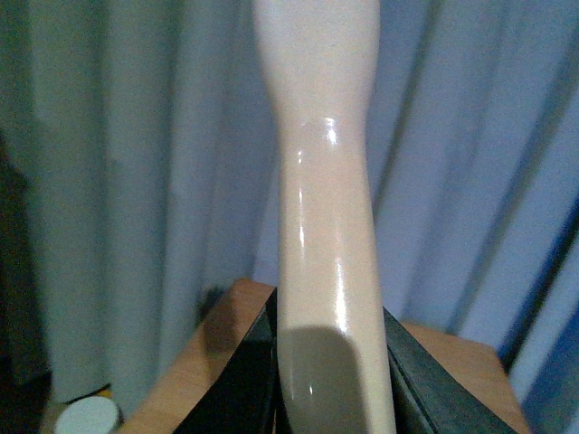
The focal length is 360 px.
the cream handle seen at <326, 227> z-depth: 8 centimetres
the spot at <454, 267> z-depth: 57 centimetres
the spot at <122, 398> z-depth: 74 centimetres
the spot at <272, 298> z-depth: 9 centimetres
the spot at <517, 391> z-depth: 55 centimetres
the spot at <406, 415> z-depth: 7 centimetres
